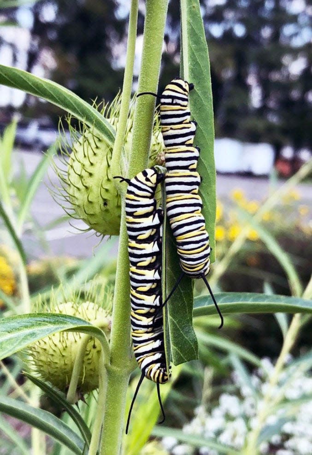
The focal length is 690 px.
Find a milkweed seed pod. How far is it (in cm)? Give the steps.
Location: (97, 173)
Edges: (87, 229), (119, 94)
Apparent size = sqrt((119 - 87)**2 + (229 - 94)**2) = 139 px
Real size ~ 3.6 cm
Distance = focal length * real size / apparent size = 690 * 3.6 / 139 = 17.9 cm
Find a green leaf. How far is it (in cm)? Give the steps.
Location: (176, 302)
Edges: (162, 182), (183, 362)
Apparent size = sqrt((183 - 162)**2 + (362 - 182)**2) = 181 px
Real size ~ 3.8 cm
Distance = focal length * real size / apparent size = 690 * 3.8 / 181 = 14.5 cm
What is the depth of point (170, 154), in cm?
15.0
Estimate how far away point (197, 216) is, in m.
0.146
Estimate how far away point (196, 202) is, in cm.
14.6
